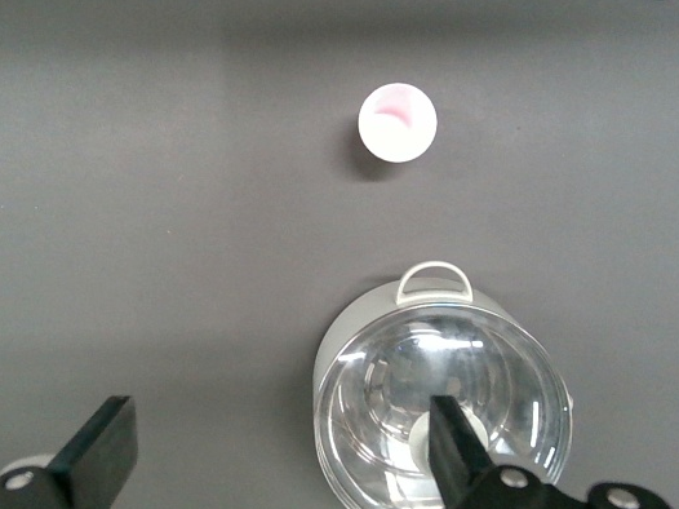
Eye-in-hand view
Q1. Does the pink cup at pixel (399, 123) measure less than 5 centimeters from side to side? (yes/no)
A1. no

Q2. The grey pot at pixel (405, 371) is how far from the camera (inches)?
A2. 22.8 inches

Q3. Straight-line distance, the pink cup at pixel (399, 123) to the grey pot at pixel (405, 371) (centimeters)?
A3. 28.4 centimeters

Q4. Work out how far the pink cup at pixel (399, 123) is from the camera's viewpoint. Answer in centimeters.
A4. 55.3 centimeters

